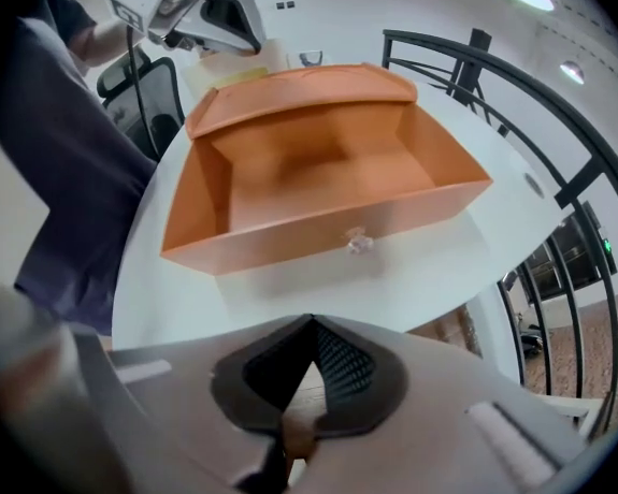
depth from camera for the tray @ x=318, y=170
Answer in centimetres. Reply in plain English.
Looks like 16.2 centimetres.
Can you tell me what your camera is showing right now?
An open, empty orange box with a clear knob on its front sits on a white table, with my gripper in the foreground and a person standing to the left.
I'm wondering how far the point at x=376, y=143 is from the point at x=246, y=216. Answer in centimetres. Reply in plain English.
I get 17.8 centimetres.
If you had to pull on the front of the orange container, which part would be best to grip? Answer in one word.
Knob
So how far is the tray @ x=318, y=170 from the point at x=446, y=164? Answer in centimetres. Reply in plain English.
Looks like 13.2 centimetres.
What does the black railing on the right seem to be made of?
It seems to be made of painted metal.
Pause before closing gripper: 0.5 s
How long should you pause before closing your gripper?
0.5 seconds
